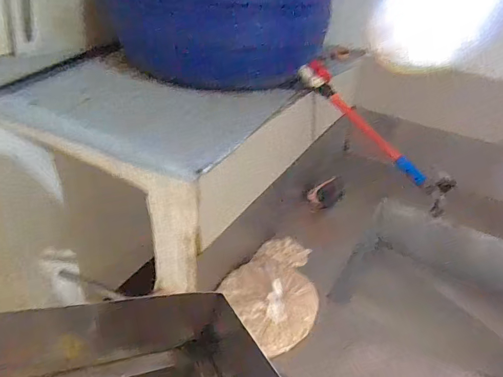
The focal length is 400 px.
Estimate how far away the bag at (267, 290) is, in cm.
89.7
